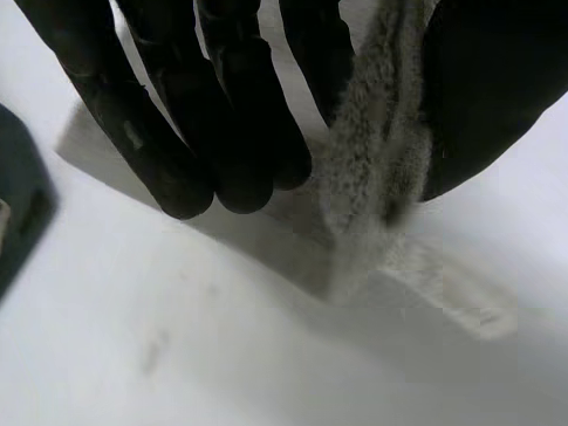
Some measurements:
Give an estimate of the distance between the surface at [60, 187] and the surface at [40, 332].
(A) 0.053 meters
(B) 0.027 meters
(C) 0.105 meters

C

Where along the depth axis is the surface at [80, 245], counting from the camera?
(A) 0.108 meters
(B) 0.185 meters
(C) 0.315 meters

C

Give me the range from the camera to the surface at [29, 197].
(A) 1.675 meters
(B) 3.627 meters
(C) 0.357 meters
(D) 0.773 meters

C

Give me the direct distance from the surface at [35, 336] to the surface at [86, 197].
(A) 0.159 meters
(B) 0.099 meters

B

